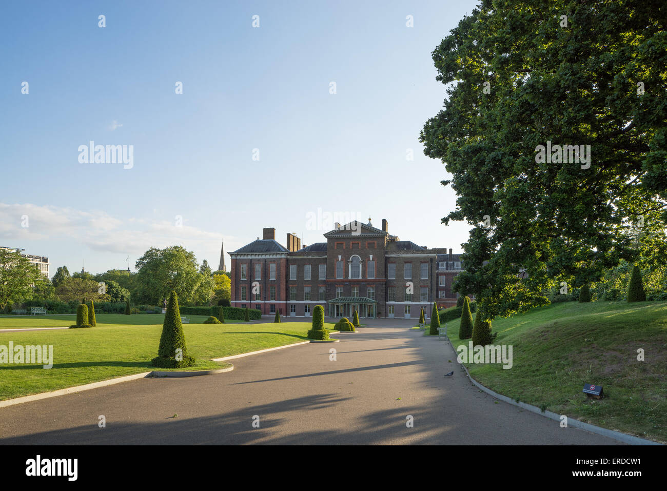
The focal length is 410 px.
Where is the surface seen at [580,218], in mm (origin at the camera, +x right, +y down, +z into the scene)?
(6410, -694, 10578)

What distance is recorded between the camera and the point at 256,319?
199ft

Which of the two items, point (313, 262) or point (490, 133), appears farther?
point (313, 262)

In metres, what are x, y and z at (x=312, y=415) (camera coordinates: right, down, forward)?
(-0.46, 3.75, 8.98)

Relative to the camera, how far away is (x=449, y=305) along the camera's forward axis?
71.9 metres

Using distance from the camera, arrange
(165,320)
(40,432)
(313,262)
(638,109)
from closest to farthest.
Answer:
(40,432) → (638,109) → (165,320) → (313,262)

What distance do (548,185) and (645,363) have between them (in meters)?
5.32

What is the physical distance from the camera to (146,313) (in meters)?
62.7

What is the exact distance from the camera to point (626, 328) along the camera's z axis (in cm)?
1380

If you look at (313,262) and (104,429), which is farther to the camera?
(313,262)

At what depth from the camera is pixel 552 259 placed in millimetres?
10844

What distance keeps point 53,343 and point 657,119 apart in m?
22.8

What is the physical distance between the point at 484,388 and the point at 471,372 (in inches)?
92.9

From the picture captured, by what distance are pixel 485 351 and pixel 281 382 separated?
974 centimetres

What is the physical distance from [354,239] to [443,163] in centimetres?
5295

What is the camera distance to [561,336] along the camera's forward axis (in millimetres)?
15062

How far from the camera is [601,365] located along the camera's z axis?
37.2 feet

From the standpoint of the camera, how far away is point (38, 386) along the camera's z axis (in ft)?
34.9

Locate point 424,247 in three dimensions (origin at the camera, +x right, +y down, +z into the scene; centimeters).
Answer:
(1592, 36, 7112)

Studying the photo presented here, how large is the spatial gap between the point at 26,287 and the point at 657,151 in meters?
65.4

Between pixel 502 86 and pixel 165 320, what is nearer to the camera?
pixel 502 86

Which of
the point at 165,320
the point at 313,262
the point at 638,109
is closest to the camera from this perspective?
the point at 638,109

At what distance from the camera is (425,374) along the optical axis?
48.9 feet
